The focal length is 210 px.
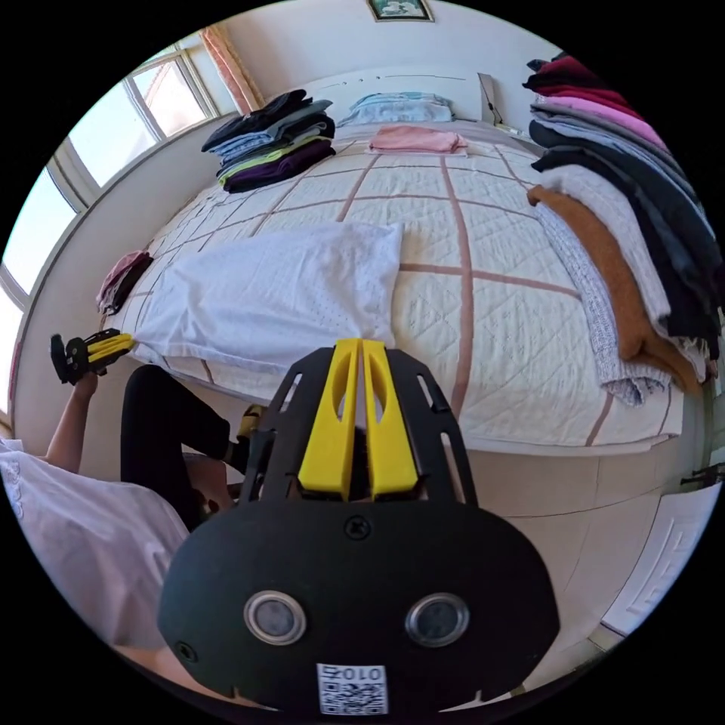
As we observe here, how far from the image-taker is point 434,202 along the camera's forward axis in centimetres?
24.2

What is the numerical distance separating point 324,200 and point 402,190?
134 millimetres

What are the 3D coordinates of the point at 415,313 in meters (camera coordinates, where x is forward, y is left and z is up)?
(0.183, -0.048, 0.051)

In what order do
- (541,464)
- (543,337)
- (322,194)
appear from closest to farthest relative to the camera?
(543,337) → (322,194) → (541,464)

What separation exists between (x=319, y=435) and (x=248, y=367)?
0.20m

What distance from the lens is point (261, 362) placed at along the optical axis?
0.22 metres

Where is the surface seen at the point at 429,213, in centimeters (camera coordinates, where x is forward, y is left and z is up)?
(23.2, -9.1, 21.2)

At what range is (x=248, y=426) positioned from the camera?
2.211 feet

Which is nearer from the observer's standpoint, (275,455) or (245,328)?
(275,455)

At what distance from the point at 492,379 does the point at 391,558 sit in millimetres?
161

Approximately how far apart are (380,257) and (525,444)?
0.25m

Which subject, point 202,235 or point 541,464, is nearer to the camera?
point 202,235

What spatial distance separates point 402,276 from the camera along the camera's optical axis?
198 millimetres

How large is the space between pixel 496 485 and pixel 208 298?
33.19 inches

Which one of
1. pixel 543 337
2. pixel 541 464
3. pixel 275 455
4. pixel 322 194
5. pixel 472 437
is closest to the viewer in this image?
pixel 275 455

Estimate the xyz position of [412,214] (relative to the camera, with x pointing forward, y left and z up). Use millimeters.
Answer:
(234, -68, 208)

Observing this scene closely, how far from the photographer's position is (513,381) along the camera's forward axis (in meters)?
0.15

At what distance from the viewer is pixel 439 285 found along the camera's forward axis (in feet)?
0.61

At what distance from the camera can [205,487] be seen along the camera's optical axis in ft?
1.28

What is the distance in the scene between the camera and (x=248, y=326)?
21.9 cm

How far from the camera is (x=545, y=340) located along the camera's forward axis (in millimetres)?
145

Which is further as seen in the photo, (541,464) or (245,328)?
(541,464)

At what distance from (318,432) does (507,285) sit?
8.45 inches
